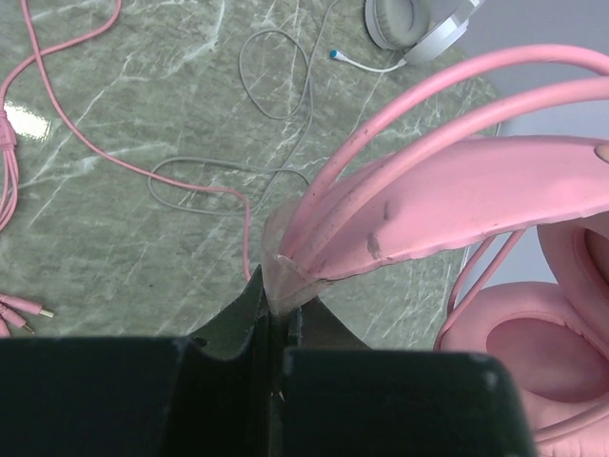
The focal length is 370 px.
the spot at pixel (x=143, y=49)-the spot at pixel (x=533, y=317) closer to camera: spot at pixel (x=533, y=317)
the spot at pixel (x=210, y=339) z-depth (centimetres): 7.6
depth reading for the spot at pixel (x=527, y=38) (centimetres): 63.5
the spot at pixel (x=307, y=85) distance to camera (centimetres): 51.5
depth of the spot at pixel (x=240, y=194) (centimetres): 47.3
the spot at pixel (x=325, y=139) → the spot at pixel (x=533, y=317) length (centimetres): 39.6
d(the spot at pixel (x=527, y=38), the spot at pixel (x=210, y=339)) (centimetres): 77.6
